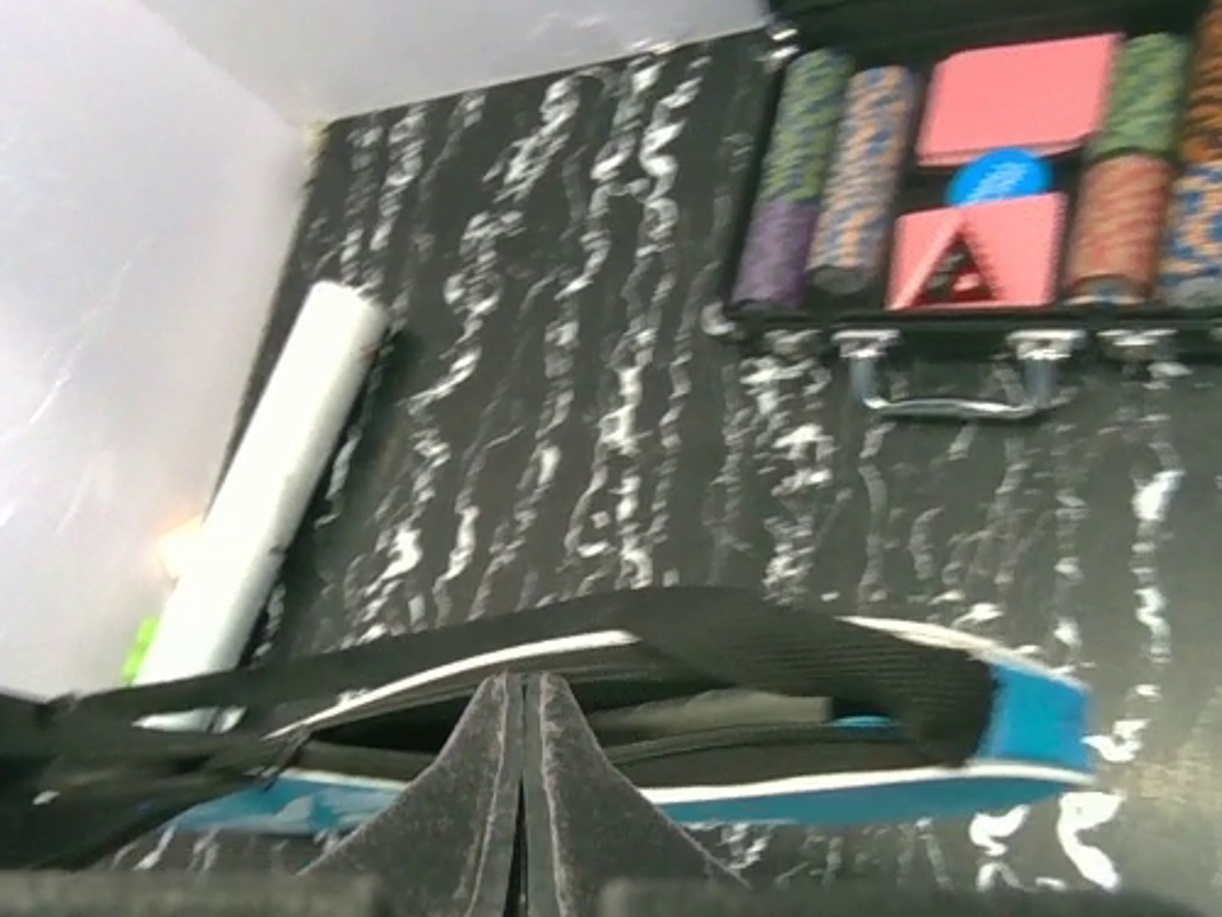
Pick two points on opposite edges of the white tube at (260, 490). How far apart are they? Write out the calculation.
Real size: about 6.5 cm
Edges: (226, 475), (304, 511)
Size in the image = sqrt((304 - 226)^2 + (511 - 475)^2) = 86 px
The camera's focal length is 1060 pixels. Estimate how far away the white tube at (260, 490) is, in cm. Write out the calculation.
Depth = focal length * real size / size in the image = 1060 * 6.5 / 86 = 80.1 cm
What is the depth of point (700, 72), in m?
0.771
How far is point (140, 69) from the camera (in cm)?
89.7
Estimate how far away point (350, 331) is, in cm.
82.1
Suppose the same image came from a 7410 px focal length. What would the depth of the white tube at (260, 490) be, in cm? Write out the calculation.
Depth = focal length * real size / size in the image = 7410 * 6.5 / 86 = 560.1 cm
